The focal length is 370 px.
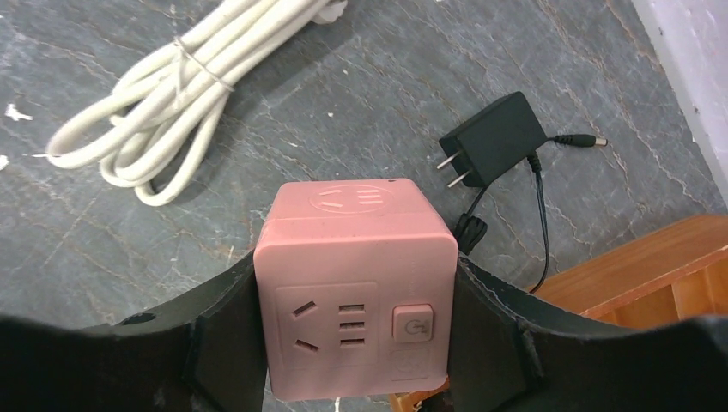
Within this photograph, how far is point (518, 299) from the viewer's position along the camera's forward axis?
0.298 ft

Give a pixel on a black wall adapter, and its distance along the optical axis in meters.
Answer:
(493, 142), 0.207 meters

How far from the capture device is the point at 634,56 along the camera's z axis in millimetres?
251

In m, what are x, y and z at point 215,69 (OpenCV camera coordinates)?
(-0.067, -0.063, 0.167)

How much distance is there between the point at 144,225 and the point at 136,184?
0.087 feet

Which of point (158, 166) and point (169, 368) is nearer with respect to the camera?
point (169, 368)

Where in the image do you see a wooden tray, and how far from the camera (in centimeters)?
(636,265), 22.9 centimeters

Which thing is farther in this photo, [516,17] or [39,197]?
[516,17]

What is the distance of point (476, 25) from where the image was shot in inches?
8.90

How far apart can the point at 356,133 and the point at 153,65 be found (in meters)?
0.106

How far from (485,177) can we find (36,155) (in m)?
0.233

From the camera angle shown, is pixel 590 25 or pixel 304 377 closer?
pixel 304 377

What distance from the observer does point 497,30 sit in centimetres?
22.9

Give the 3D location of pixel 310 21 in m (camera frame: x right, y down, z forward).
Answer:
(-0.029, -0.103, 0.206)

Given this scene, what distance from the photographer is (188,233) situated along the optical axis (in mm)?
200

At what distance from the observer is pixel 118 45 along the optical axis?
0.187 m

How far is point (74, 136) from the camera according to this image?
0.545 feet

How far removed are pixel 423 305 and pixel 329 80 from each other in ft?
0.481

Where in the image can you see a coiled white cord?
[172, 112]

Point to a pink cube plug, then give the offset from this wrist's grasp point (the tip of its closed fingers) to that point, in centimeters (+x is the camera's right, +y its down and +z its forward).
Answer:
[352, 223], offset (-0.1, -1.2, -3.7)

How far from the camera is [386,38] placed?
21.5 centimetres
